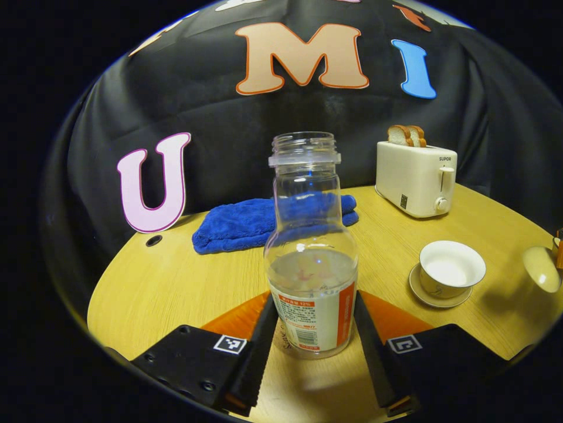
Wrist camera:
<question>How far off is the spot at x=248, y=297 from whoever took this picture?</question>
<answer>The range from the camera to the spot at x=248, y=297 is 209 millimetres.</answer>
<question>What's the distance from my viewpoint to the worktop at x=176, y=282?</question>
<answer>The distance from the camera to the worktop at x=176, y=282 is 245 millimetres.</answer>
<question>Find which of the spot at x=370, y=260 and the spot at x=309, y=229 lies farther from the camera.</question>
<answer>Of the spot at x=370, y=260 and the spot at x=309, y=229, the more remote from the camera is the spot at x=370, y=260.</answer>
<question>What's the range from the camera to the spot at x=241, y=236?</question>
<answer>From the lens, the spot at x=241, y=236 is about 317 millimetres away.</answer>
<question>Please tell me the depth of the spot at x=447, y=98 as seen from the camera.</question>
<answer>The camera is separated from the spot at x=447, y=98 by 338 millimetres.</answer>
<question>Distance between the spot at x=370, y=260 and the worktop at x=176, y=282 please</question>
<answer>The distance separating the spot at x=370, y=260 and the worktop at x=176, y=282 is roughly 297 millimetres.</answer>
